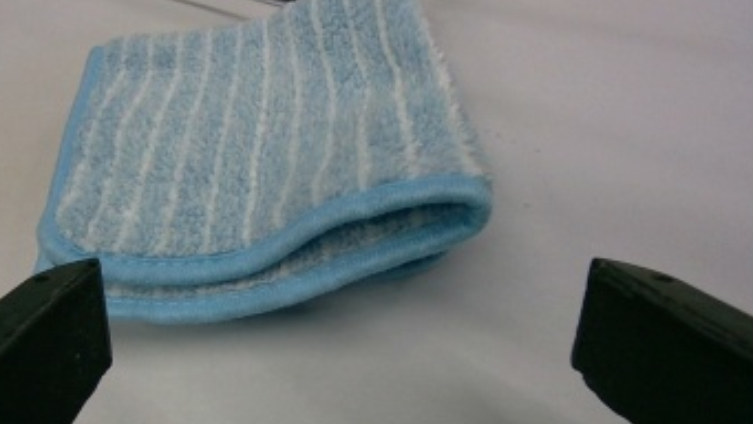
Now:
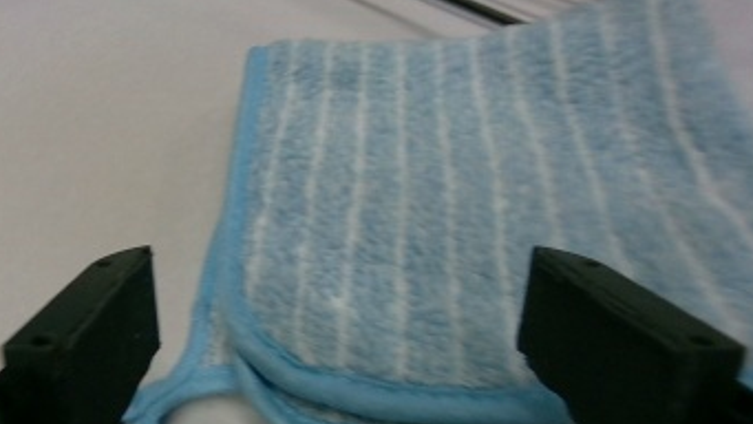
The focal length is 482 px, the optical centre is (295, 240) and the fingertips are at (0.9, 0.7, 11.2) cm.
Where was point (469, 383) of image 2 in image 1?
[210, 251]
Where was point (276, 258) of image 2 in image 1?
[86, 190]
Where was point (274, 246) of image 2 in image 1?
[88, 182]
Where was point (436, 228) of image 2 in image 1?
[209, 152]
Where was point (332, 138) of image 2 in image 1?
[144, 102]
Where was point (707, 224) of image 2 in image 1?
[386, 112]
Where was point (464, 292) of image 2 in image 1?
[221, 192]
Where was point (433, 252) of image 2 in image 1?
[203, 169]
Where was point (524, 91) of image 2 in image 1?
[296, 48]
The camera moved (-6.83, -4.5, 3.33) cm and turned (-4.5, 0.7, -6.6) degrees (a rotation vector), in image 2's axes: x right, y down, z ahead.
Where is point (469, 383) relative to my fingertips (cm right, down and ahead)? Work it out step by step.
Match in image 1: (210, 251)
Lens distortion: small
With the camera's turn undone = (210, 251) rotated by (4.5, -0.7, 6.6) degrees = (205, 203)
Parallax in x = 205 - 469 = -264 px
Pixels from centre = 205 - 295 = -90 px
Depth = (focal length × move right - pixels from centre × move ahead) / parallax = (482 × (-6.83) - (-90) × 3.33) / (-264) = (-3292.06 - (-299.7)) / (-264) = -2992.36 / (-264) = 11.3 cm
Right of the camera = (x - centre x) × depth / focal length = (469 - 295) × 11.3 / 482 = 4.1 cm
Down from the camera = (y - centre y) × depth / focal length = (383 - 240) × 11.3 / 482 = 3.4 cm
From the fingertips = (right, down, depth) - fingertips = (4.1, 3.4, 11.3) - (0.9, 0.7, 11.2) = (3.2, 2.7, 0.1) cm
Would the fingertips close on that exact spot? no
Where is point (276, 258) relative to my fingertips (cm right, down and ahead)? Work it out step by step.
Match in image 1: (86, 190)
Lens distortion: small
With the camera's turn undone = (86, 190) rotated by (4.5, -0.7, 6.6) degrees = (86, 126)
Parallax in x = 86 - 276 = -190 px
Pixels from centre = 86 - 295 = -209 px
Depth = (focal length × move right - pixels from centre × move ahead) / parallax = (482 × (-6.83) - (-209) × 3.33) / (-190) = (-3292.06 - (-695.97)) / (-190) = -2596.09 / (-190) = 13.7 cm
Right of the camera = (x - centre x) × depth / focal length = (276 - 295) × 13.7 / 482 = -0.5 cm
Down from the camera = (y - centre y) × depth / focal length = (258 - 240) × 13.7 / 482 = 0.5 cm
From the fingertips = (right, down, depth) - fingertips = (-0.5, 0.5, 13.7) - (0.9, 0.7, 11.2) = (-1.4, -0.2, 2.5) cm
Would the fingertips close on that exact spot? no
